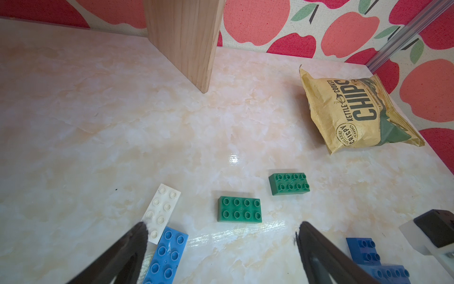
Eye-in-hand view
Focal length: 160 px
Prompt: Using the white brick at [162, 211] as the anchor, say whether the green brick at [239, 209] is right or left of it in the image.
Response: Right

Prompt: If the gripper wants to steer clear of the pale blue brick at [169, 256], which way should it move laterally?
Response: Right

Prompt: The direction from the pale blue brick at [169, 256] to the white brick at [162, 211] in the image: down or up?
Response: Up

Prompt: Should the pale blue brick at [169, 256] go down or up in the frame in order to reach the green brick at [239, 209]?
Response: Up

